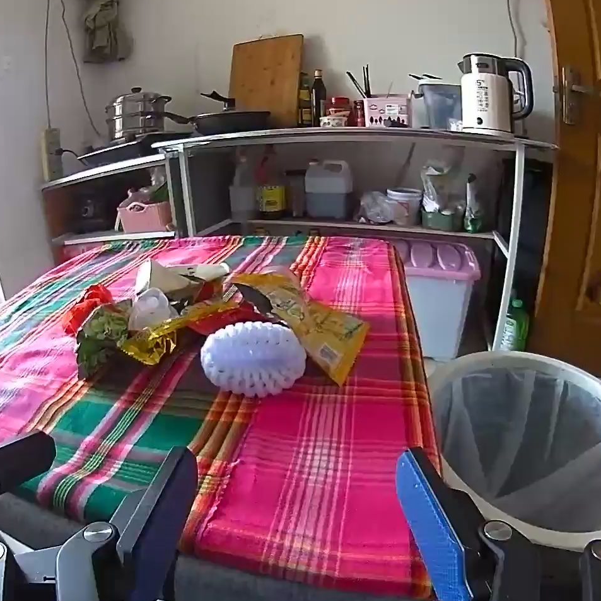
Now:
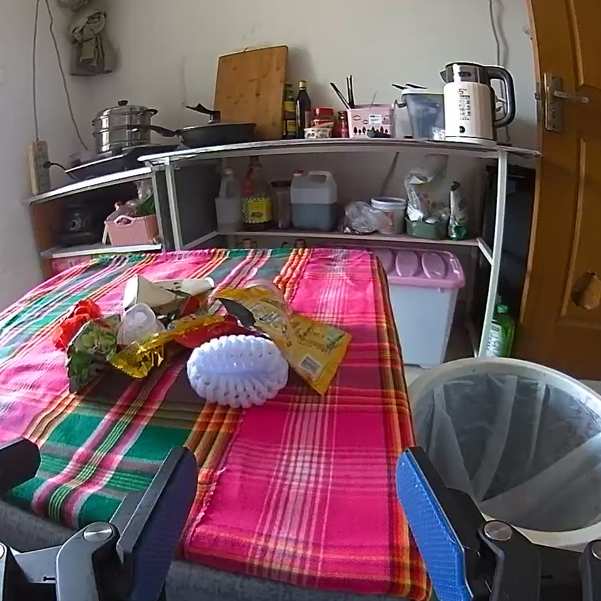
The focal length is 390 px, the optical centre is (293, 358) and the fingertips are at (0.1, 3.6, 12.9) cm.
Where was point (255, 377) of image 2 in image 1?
[271, 366]
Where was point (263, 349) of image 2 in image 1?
[280, 337]
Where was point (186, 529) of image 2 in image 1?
[195, 525]
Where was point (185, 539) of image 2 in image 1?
[196, 535]
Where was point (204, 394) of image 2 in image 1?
[217, 382]
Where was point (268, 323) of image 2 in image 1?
[286, 310]
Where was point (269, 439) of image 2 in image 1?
[285, 431]
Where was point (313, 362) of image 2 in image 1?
[330, 352]
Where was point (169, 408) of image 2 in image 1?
[181, 396]
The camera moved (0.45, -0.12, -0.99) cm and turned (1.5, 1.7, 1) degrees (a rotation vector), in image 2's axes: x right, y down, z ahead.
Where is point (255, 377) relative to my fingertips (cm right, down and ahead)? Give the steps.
Match in image 1: (271, 366)
Lens distortion: small
Corrected for the turn = (271, 366) rotated by (-1.5, -1.7, -1) degrees = (260, 377)
Shift in x = 260 - 255 = 5 px, too small to triangulate
Estimated depth: about 26.2 cm
Right of the camera = (x - centre x) * depth / focal length = (255 - 293) * 26.2 / 390 = -2.6 cm
Down from the camera = (y - centre y) * depth / focal length = (377 - 358) * 26.2 / 390 = 1.3 cm
Offset = (right, down, depth) - fingertips = (-2.6, 1.3, 26.2) - (0.1, 3.6, 12.9) = (-2.7, -2.3, 13.3) cm
Between the fingers? no
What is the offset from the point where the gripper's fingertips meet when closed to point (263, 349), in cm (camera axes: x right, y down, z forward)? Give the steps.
Match in image 1: (280, 337)
Lens distortion: small
Corrected for the turn = (280, 337) rotated by (-1.5, -1.7, -1) degrees = (268, 348)
Shift in x = 268 - 263 = 5 px, too small to triangulate
Estimated depth: about 26.6 cm
Right of the camera = (x - centre x) * depth / focal length = (263 - 293) * 26.6 / 390 = -2.0 cm
Down from the camera = (y - centre y) * depth / focal length = (349 - 358) * 26.6 / 390 = -0.6 cm
Offset = (right, down, depth) - fingertips = (-2.0, -0.6, 26.6) - (0.1, 3.6, 12.9) = (-2.1, -4.2, 13.7) cm
Between the fingers? no
